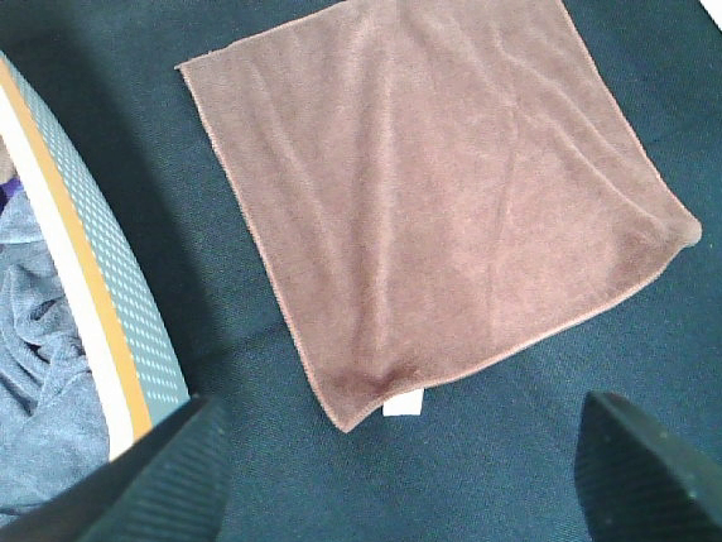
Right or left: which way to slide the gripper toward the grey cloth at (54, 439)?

Left.

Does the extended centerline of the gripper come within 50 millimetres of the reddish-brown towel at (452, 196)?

Nope.

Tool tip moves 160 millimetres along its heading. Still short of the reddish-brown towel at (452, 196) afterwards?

Yep.

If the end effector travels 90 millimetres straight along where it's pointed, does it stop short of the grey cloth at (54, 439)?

Yep.

